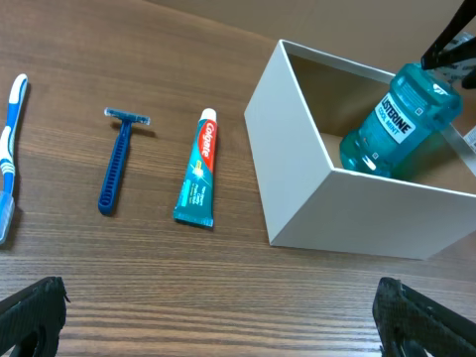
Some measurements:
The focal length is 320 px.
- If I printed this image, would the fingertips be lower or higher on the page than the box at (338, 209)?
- Lower.
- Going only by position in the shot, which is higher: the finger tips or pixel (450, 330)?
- The finger tips.
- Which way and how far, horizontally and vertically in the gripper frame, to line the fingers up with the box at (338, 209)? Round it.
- Right: 9cm / down: 6cm.
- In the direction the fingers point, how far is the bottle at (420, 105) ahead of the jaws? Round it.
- 23cm.
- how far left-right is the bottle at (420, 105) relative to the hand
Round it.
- Right: 19cm.
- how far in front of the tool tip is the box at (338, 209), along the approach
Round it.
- 14cm.
